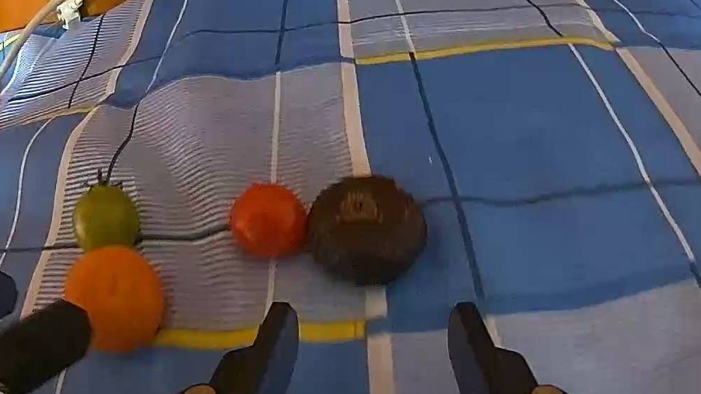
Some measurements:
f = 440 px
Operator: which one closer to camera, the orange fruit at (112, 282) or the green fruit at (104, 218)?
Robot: The orange fruit
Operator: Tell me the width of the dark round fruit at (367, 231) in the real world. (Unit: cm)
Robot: Approximately 4.2 cm
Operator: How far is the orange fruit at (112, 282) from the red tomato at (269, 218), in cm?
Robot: Approximately 6.3 cm
